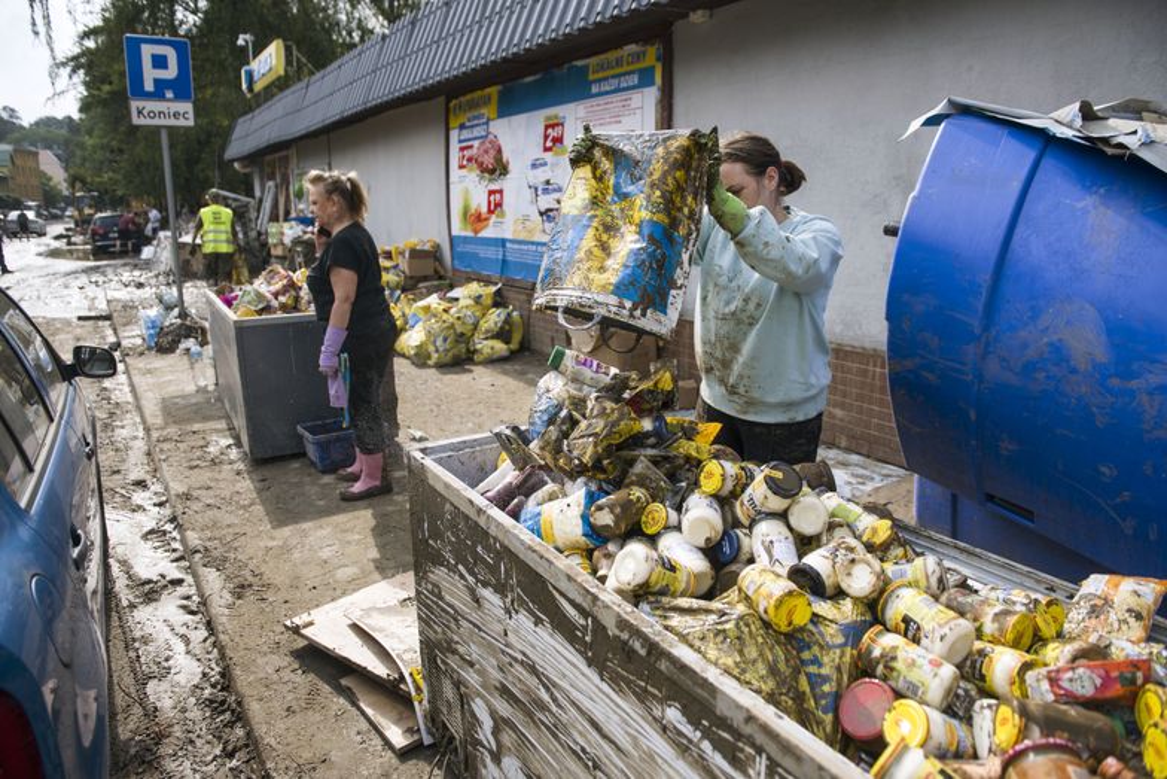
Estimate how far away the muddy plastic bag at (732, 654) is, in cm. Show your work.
Endpoints: (643, 600), (832, 741)
Physical span ≈ 44.1 cm
Span in the image = √((832 - 643)² + (741 - 600)²) = 236 px
Focal length ≈ 740 px
Depth = focal length · physical span / span in the image = 740 · 44.1 / 236 = 138.3 cm
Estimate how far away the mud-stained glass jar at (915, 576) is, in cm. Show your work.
Endpoints: (883, 564), (947, 582)
Physical span ≈ 14.5 cm
Span in the image = √((947 - 883)² + (582 - 564)²) = 66 px
Depth = focal length · physical span / span in the image = 740 · 14.5 / 66 = 162.6 cm
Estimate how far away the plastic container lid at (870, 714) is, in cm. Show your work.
Endpoints: (874, 678), (853, 740)
Physical span ≈ 11.7 cm
Span in the image = √((874 - 853)² + (740 - 678)²) = 65 px
Depth = focal length · physical span / span in the image = 740 · 11.7 / 65 = 133.2 cm
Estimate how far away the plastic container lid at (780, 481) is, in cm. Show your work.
Endpoints: (764, 481), (802, 481)
Physical span ≈ 9.3 cm
Span in the image = 802 - 764 = 38 px
Depth = focal length · physical span / span in the image = 740 · 9.3 / 38 = 181.1 cm
